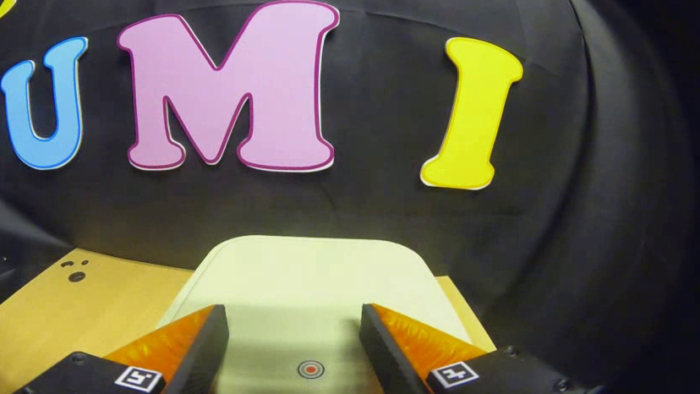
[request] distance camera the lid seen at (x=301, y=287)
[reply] 7.9 inches
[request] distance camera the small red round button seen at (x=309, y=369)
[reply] 4.8 inches
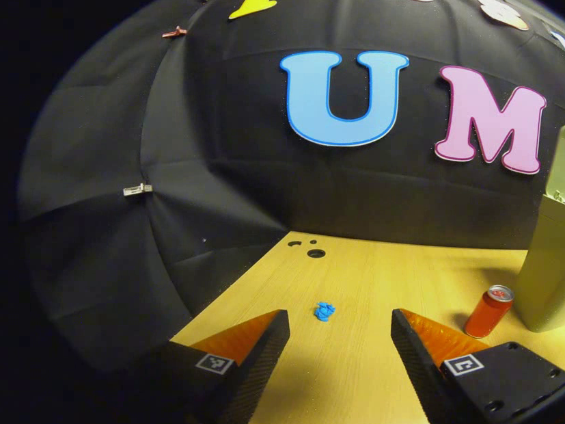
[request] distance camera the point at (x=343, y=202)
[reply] 25.0 inches
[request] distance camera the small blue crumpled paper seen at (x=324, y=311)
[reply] 15.2 inches
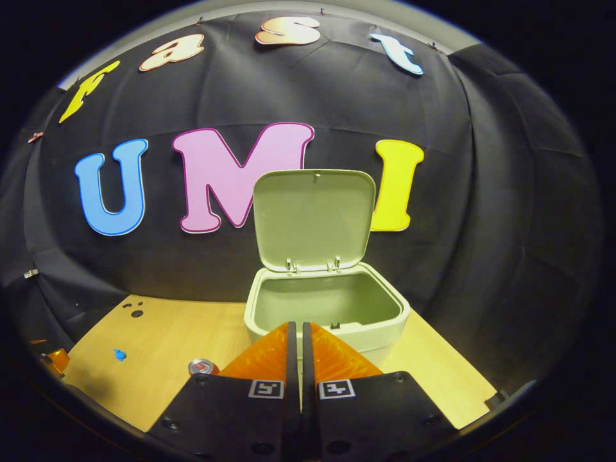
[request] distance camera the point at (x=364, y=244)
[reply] 14.3 inches
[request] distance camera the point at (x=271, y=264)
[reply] 13.6 inches
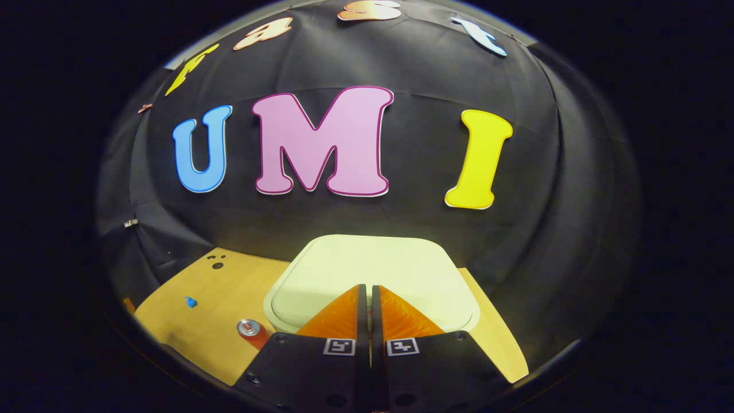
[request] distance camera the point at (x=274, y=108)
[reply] 13.5 inches
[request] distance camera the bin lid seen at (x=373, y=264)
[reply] 8.8 inches
